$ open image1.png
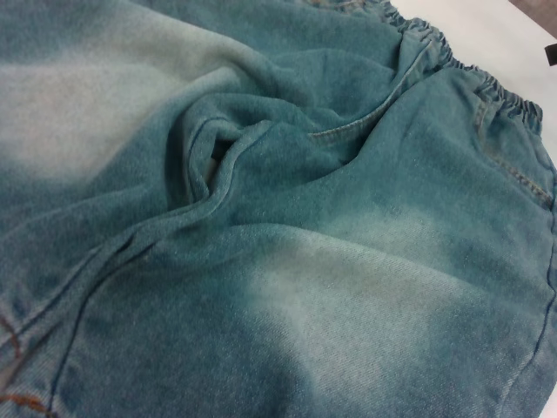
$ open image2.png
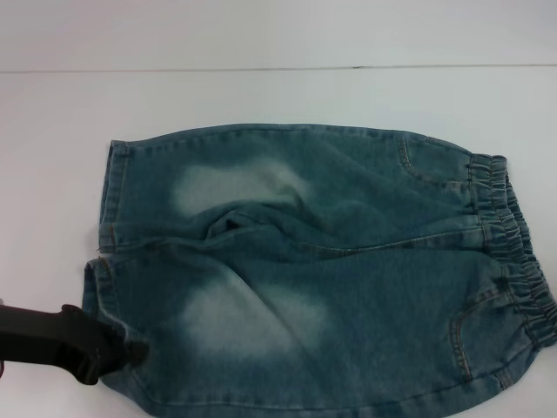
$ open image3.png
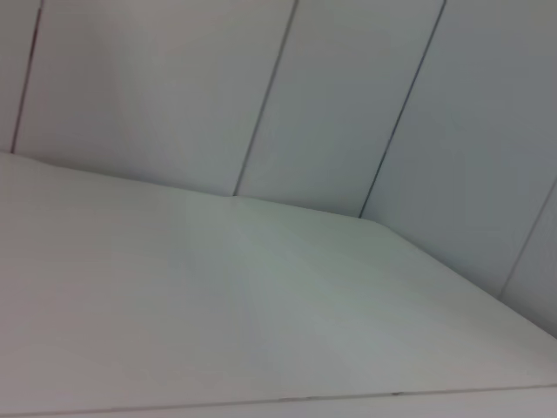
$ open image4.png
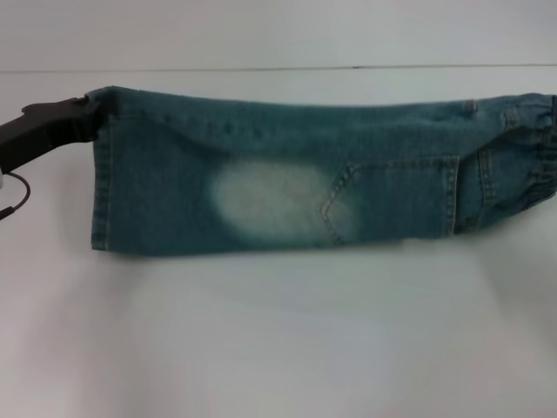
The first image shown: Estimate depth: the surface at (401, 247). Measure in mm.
302
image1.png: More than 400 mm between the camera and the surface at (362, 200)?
No.
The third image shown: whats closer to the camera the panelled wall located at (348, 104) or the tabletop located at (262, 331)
tabletop
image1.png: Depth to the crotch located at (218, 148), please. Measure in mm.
264
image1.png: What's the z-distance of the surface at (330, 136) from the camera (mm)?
329
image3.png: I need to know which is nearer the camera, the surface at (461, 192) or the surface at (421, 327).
surface at (421, 327)
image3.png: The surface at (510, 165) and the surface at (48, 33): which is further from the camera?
surface at (510, 165)
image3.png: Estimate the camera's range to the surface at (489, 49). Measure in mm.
1076
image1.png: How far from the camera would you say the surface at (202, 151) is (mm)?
248
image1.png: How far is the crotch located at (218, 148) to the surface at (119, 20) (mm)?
117
